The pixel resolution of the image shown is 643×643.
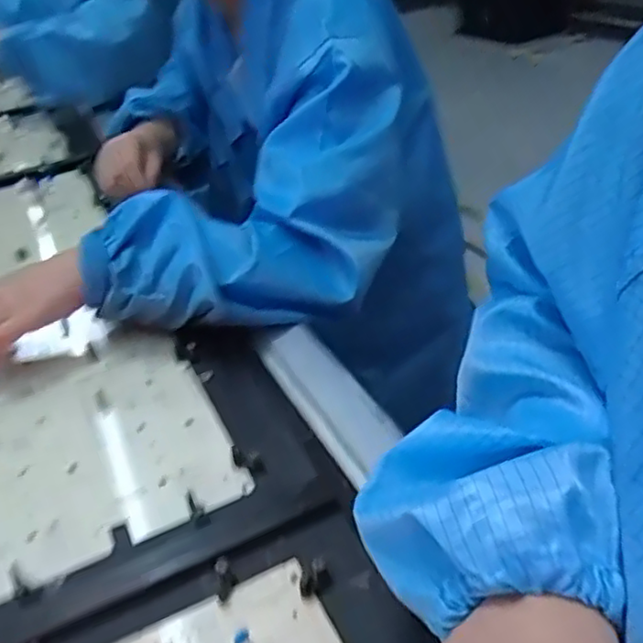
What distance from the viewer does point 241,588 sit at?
35.0cm

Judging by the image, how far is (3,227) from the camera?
2.351ft

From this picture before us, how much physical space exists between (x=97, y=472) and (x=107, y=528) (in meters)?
0.05

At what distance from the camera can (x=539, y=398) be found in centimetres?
33.3

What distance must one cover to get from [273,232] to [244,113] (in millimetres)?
206

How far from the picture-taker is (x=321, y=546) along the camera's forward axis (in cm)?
37.0

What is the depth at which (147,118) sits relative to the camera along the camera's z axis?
79.6 cm

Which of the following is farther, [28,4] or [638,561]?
[28,4]

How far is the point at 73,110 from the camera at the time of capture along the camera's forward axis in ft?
3.33

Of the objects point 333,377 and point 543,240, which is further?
point 333,377

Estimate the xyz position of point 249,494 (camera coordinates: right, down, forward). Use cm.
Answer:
(-4.5, 10.6, 40.2)

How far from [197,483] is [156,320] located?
15.8cm

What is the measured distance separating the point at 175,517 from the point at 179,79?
583 mm

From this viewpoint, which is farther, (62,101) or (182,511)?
(62,101)

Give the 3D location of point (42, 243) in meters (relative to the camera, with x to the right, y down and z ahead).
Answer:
(-0.305, -0.086, 0.695)

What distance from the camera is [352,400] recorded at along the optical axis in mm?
491

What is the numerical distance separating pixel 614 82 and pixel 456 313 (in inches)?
22.18

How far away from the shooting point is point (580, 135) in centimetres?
30.1

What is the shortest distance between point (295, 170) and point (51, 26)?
0.59m

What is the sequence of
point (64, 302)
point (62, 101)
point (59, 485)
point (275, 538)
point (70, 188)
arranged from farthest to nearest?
point (62, 101) > point (70, 188) > point (64, 302) > point (59, 485) > point (275, 538)

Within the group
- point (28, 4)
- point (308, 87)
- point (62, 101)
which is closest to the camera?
point (308, 87)

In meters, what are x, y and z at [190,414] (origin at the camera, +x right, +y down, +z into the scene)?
(-0.094, 0.066, 0.463)

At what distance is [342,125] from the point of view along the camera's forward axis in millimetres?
557
